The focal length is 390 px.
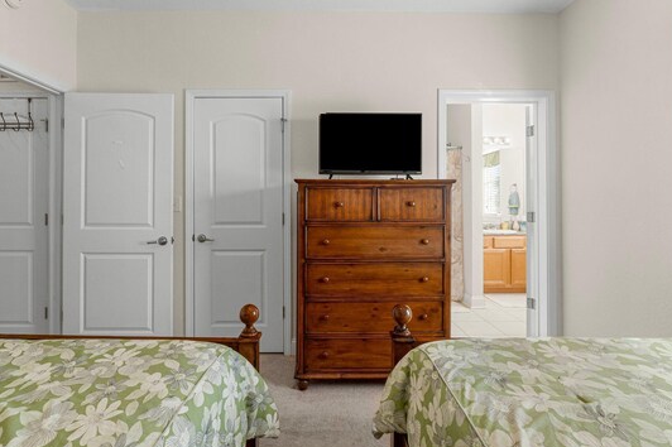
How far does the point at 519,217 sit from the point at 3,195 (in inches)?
252

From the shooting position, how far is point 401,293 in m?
2.65

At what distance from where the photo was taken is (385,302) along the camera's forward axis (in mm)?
2645

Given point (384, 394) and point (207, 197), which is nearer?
point (384, 394)

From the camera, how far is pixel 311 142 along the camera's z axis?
3.15 metres

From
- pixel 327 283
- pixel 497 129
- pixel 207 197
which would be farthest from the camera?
pixel 497 129

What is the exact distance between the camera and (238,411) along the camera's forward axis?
1285mm

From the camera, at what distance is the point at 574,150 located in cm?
309

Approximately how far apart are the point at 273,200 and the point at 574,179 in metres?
2.39

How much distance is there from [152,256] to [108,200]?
57cm

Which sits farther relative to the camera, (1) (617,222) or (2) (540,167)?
(2) (540,167)

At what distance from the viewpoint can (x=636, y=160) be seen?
2.49 meters

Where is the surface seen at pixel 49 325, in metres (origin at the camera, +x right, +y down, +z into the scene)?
(-2.31, 0.82, 3.07)

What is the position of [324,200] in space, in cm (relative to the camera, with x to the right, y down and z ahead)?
(-8, -16, 261)

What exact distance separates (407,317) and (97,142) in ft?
9.19

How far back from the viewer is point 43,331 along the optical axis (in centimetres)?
308

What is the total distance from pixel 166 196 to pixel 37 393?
230 centimetres

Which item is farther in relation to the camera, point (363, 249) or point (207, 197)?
point (207, 197)

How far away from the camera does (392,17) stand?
10.3ft

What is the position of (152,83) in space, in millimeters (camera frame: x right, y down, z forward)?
(-1519, -1155, 3089)

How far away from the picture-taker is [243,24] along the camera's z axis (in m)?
3.09

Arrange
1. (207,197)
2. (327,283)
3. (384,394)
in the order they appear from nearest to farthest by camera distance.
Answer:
1. (384,394)
2. (327,283)
3. (207,197)

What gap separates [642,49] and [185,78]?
10.5 feet
